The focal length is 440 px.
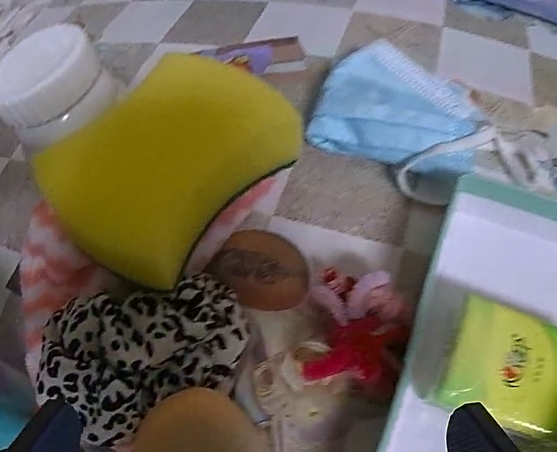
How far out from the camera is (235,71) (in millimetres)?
176

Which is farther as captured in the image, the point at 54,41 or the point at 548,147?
the point at 548,147

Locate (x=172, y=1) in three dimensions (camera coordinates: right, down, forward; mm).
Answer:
(-87, -194, 336)

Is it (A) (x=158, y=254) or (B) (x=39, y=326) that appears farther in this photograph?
(B) (x=39, y=326)

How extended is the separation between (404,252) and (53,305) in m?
0.163

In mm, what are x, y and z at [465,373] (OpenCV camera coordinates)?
(71, 53, 148)

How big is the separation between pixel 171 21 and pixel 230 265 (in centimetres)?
22.3

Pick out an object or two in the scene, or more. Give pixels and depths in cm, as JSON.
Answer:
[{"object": "round brown disc", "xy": [263, 278], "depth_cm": 20.6}, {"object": "white-capped bottle", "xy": [54, 88], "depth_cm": 14.9}, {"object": "yellow sponge", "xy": [166, 177], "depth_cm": 14.9}, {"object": "tan puff", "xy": [198, 447], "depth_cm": 14.2}, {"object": "leopard-print scrunchie", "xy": [137, 350], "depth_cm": 14.6}, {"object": "blue face mask", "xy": [396, 120], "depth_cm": 21.3}]

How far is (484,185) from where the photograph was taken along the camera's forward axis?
0.606 feet

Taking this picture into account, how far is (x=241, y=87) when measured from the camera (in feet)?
0.558

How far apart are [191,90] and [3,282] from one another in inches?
6.37

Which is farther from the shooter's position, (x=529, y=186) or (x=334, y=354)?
(x=529, y=186)

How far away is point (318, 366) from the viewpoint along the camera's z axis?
16.5cm

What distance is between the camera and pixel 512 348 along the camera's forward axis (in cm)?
15.0

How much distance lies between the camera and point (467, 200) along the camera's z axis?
0.641ft

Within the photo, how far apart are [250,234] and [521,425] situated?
151 millimetres

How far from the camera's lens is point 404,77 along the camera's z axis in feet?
0.767

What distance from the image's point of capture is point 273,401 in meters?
0.178
